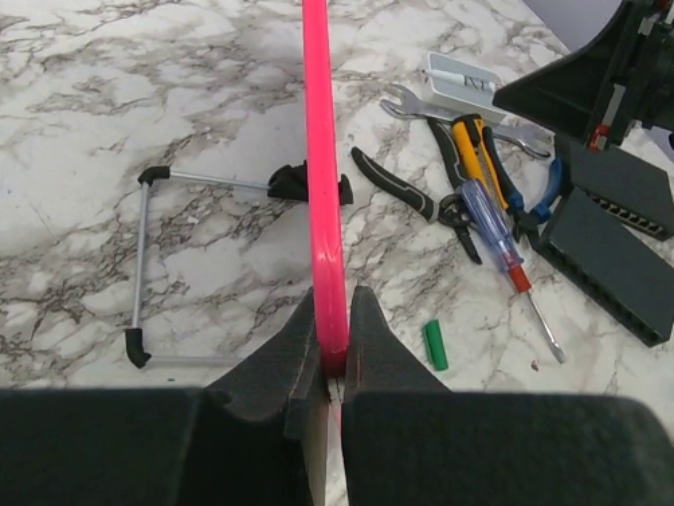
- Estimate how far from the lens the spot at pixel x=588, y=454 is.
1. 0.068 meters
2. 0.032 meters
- 2
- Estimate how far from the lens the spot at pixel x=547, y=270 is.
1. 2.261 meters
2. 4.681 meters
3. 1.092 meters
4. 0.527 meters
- 4
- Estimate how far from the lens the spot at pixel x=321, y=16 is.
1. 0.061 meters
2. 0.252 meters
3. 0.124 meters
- 3
